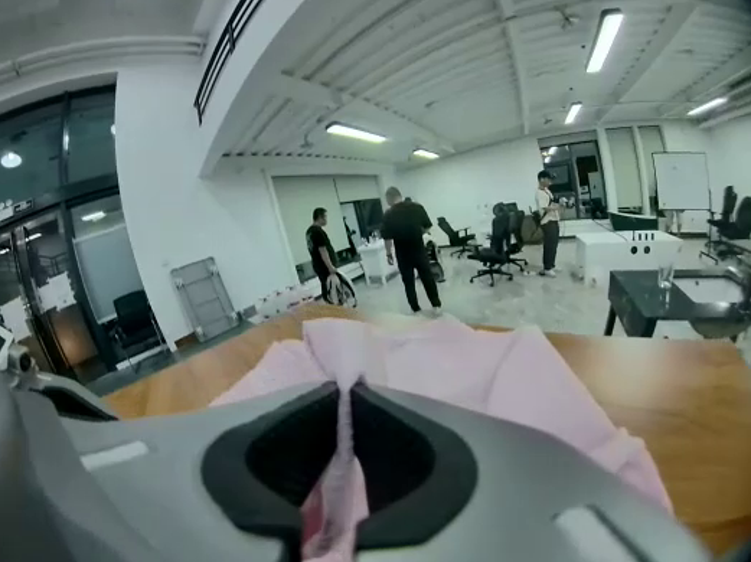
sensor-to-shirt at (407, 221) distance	2.36 m
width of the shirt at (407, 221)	0.54 m
